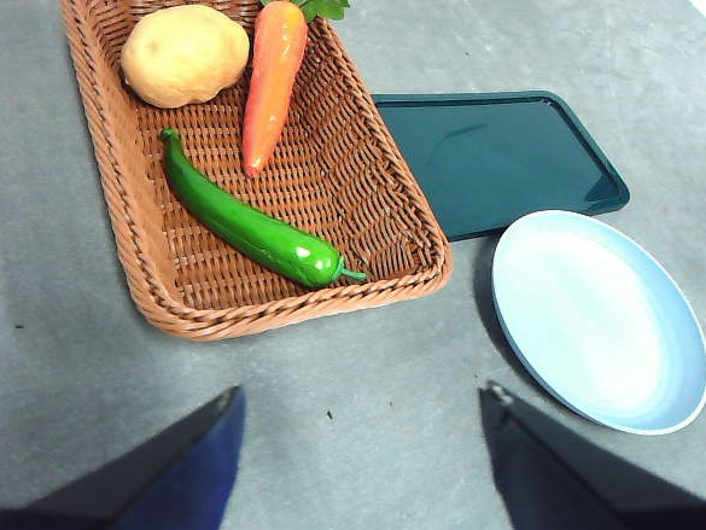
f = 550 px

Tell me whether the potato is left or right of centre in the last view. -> Left.
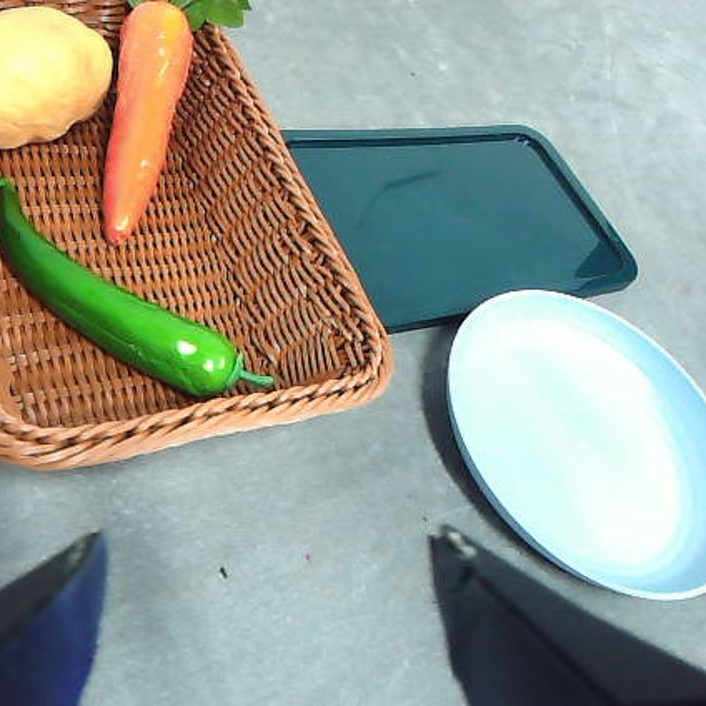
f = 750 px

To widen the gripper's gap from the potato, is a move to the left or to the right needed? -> Right.
